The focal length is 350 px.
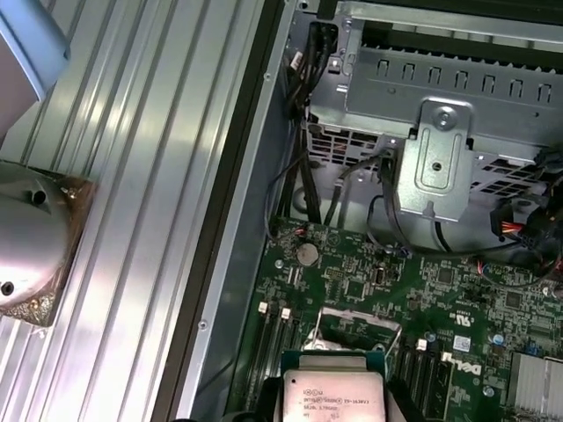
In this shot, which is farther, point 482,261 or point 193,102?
point 193,102

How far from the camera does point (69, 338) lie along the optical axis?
1.150 feet

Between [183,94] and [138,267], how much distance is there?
0.189 meters

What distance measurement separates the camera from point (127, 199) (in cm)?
36.3

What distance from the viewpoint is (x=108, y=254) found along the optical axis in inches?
14.09

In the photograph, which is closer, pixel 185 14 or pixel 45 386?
pixel 45 386

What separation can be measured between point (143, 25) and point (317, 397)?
1.336 feet

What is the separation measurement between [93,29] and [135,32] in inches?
1.80

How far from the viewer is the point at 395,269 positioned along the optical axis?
0.311 metres

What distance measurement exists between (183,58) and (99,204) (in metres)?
0.181

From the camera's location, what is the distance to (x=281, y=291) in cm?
31.5

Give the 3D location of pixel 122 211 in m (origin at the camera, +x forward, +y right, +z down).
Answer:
(0.362, -0.164, -0.005)

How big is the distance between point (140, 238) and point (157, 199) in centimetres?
4.4

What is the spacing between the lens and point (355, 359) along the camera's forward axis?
154mm

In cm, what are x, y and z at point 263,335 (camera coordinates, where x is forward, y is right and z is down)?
(31.3, -1.5, 10.7)

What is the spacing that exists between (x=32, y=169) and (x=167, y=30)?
20.7cm

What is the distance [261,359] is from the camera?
0.312 metres

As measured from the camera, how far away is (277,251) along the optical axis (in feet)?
1.045

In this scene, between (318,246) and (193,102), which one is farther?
(193,102)

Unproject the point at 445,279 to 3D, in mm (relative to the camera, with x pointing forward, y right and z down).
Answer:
(308, 147, 56)

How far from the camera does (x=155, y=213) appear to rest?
1.188 ft
